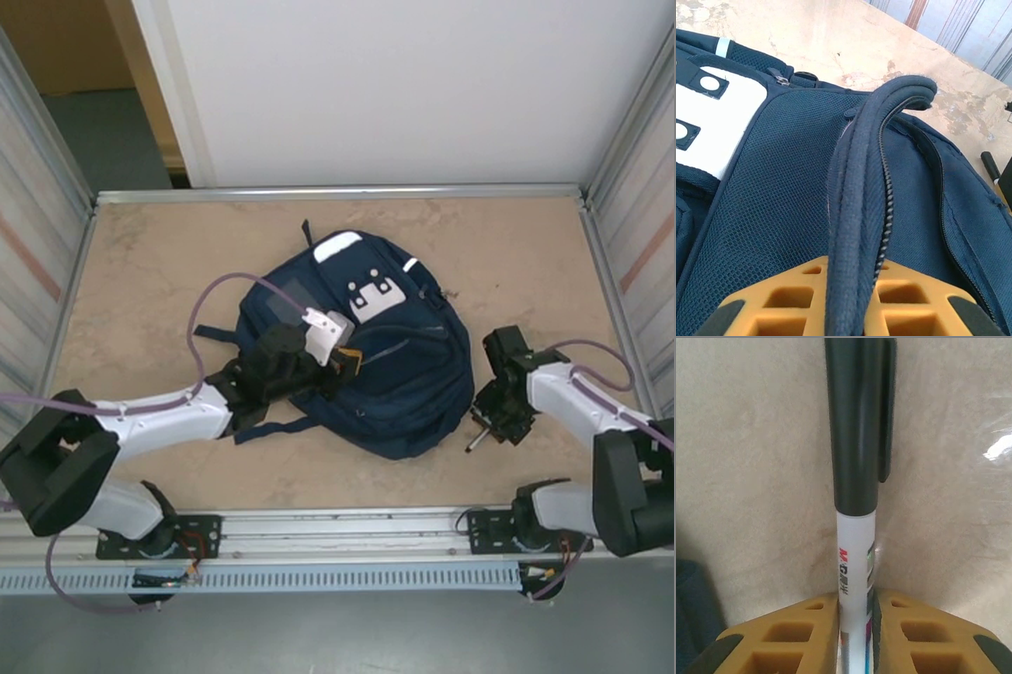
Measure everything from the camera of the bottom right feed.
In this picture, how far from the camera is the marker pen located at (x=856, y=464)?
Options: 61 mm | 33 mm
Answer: 61 mm
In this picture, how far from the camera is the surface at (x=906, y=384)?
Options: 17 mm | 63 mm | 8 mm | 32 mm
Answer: 63 mm
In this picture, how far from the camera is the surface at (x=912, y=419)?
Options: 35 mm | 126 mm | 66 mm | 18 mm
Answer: 66 mm
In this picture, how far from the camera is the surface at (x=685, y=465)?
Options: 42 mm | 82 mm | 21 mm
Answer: 82 mm
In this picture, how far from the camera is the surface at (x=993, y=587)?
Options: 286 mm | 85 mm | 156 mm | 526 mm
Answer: 85 mm
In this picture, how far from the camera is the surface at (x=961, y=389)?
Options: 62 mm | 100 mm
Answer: 62 mm
